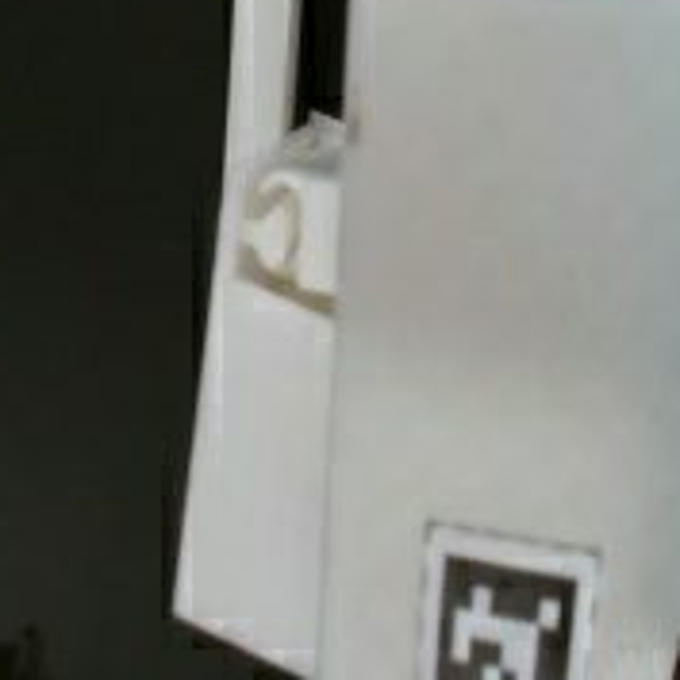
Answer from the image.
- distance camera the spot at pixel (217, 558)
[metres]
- about 0.132 m
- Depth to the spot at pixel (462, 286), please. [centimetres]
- about 8.8 cm
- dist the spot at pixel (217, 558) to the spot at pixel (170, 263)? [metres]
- about 0.148 m
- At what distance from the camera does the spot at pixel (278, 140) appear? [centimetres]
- about 22.7 cm
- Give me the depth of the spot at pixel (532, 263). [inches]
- about 3.4 in
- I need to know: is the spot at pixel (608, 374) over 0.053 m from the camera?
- yes
